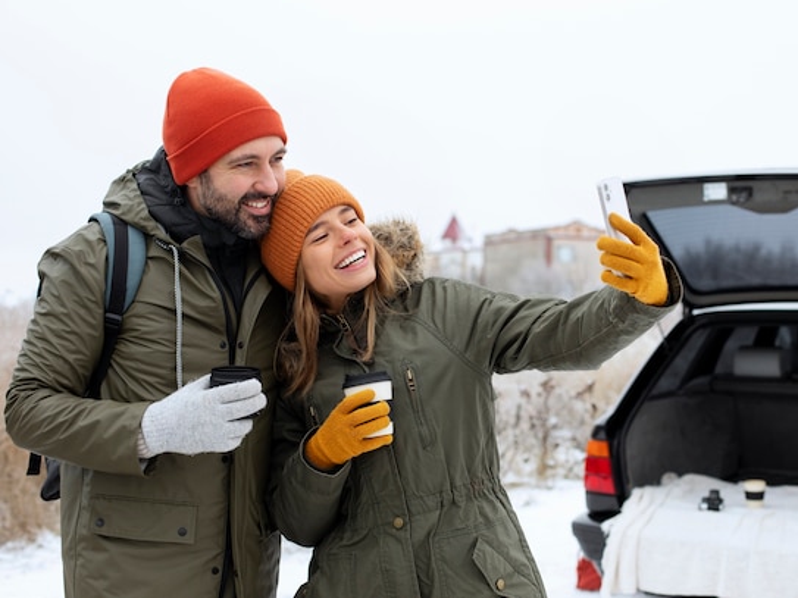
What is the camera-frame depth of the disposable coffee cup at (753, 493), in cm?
466.4
